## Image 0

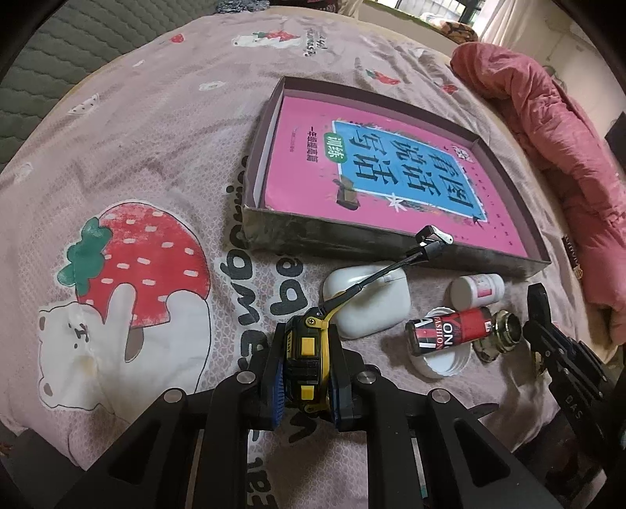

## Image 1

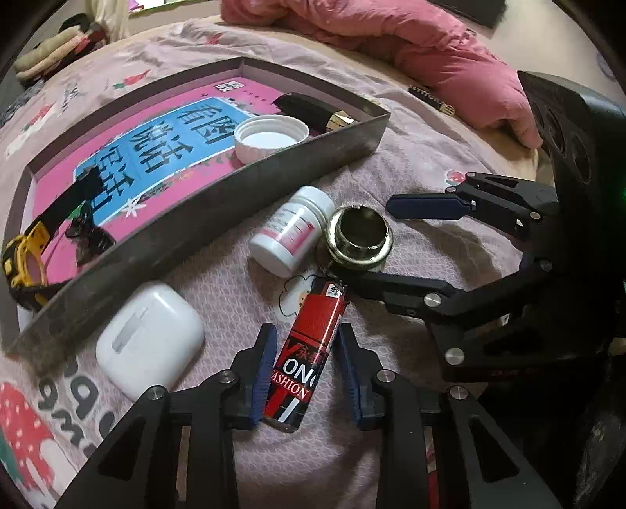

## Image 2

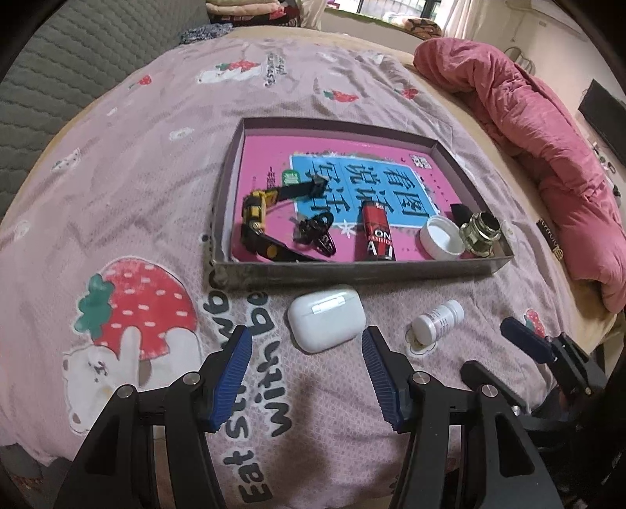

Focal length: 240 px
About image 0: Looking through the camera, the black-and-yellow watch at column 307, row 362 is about 0.085 m away.
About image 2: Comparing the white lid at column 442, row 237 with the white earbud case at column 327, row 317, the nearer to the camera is the white earbud case.
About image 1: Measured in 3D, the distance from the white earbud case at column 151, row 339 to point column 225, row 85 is 0.284 m.
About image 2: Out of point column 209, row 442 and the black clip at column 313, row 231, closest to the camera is point column 209, row 442.
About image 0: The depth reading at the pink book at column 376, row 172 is 0.198 m.
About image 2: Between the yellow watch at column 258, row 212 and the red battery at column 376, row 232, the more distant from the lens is the red battery.
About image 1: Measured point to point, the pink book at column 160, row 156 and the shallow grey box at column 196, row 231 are 0.093 m apart.
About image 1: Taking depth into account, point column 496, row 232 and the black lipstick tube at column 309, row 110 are 0.203 m apart.
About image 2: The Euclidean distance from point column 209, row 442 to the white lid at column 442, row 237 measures 0.278 m.
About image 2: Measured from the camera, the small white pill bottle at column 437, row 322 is 0.177 m away.
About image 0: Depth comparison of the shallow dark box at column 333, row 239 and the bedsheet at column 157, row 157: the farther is the bedsheet.
